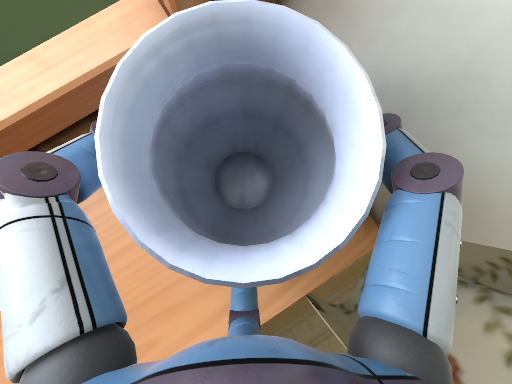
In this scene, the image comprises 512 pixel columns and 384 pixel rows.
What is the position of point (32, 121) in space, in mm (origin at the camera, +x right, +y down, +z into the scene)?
(-162, -51, 163)

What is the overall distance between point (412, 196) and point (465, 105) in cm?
7.7

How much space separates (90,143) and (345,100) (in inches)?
3.37

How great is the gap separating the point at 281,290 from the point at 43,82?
0.853 ft

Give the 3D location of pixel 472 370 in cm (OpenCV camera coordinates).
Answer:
(13.7, 11.3, 14.3)

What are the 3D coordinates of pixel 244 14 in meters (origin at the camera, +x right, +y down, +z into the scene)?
(-0.003, -0.050, 0.063)

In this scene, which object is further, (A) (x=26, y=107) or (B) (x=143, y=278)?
(B) (x=143, y=278)

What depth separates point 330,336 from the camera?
0.998 m

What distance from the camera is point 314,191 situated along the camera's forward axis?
6.04 inches

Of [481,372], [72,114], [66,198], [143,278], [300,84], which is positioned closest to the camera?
[66,198]

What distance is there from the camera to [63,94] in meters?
0.158

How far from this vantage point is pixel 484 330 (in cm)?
14.4

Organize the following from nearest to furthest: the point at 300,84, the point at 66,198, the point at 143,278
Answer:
the point at 66,198 → the point at 300,84 → the point at 143,278

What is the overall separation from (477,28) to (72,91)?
8.91 inches

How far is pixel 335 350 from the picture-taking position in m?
0.998

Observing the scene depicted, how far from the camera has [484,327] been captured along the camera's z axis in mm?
145

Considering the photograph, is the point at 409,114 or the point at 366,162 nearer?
the point at 366,162

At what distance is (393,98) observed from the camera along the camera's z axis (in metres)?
0.136

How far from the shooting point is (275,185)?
20.5 cm

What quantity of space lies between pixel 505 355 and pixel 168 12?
1.005 ft

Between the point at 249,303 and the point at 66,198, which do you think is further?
the point at 249,303

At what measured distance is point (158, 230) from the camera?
0.064m

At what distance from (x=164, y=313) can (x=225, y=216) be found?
127 millimetres
